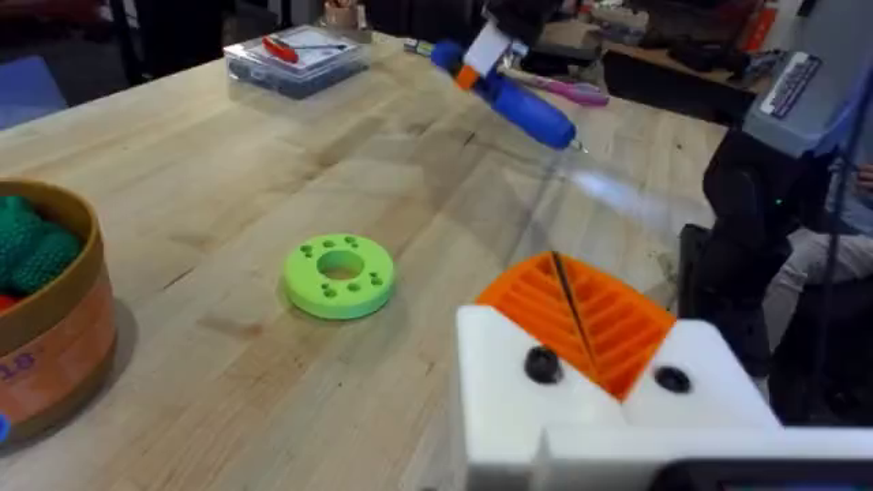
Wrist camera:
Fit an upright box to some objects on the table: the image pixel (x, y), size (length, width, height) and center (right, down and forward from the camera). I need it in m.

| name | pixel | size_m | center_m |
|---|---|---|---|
| green plastic ring | [338, 276] | [0.084, 0.082, 0.021] | [-0.079, 0.027, 0.400] |

